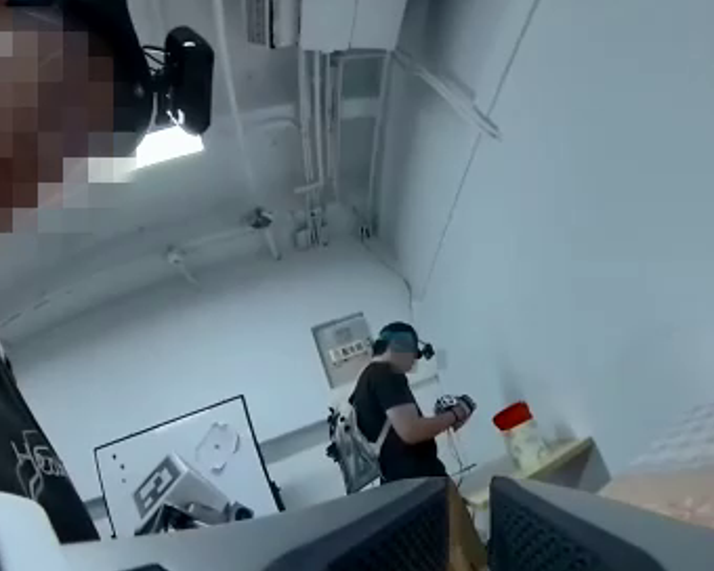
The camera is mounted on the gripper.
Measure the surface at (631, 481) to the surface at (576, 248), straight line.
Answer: 0.81 m
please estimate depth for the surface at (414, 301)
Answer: 2.78 m
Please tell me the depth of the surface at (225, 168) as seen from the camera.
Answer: 2.50 m
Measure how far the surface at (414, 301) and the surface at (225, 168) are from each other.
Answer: 1.86 m
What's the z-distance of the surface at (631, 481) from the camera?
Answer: 0.39 m
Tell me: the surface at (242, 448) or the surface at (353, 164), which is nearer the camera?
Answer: The surface at (242, 448)
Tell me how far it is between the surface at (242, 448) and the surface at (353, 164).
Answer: 2.24 m
